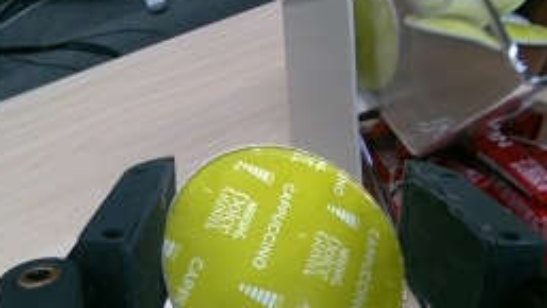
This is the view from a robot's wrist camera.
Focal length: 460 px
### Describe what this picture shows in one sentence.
A yellow-green round item with white printing is between two dark gripper fingers above a light wooden surface, with a clear container and red packets to the right.

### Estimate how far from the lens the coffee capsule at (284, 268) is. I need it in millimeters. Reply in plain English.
Close to 88 mm.

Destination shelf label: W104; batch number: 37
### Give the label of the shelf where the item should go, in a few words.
Shelf W104

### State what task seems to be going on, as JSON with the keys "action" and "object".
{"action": "grasping", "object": "coffee capsule"}

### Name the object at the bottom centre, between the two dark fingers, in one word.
Capsule

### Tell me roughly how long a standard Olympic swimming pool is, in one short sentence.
A standard Olympic swimming pool is 50 metres long.

